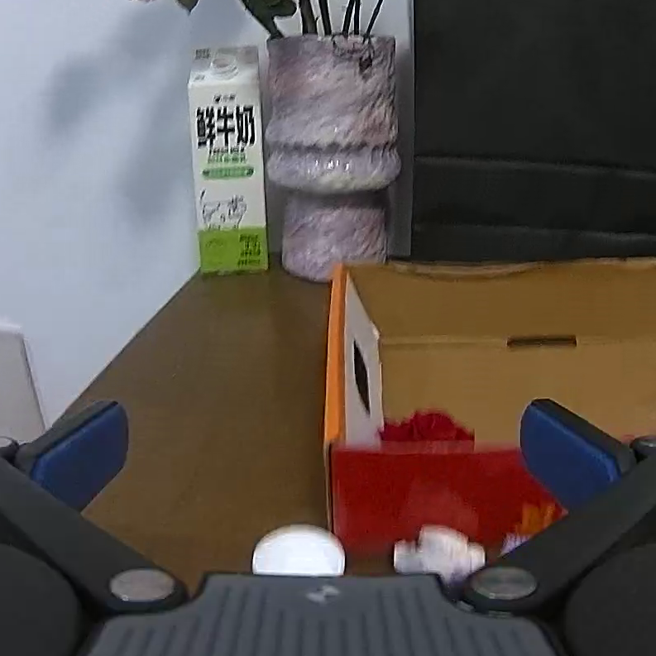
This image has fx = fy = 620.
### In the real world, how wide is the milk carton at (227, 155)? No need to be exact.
71 millimetres

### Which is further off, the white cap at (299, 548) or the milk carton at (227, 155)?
The milk carton

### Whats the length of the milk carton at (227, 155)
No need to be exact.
235 millimetres

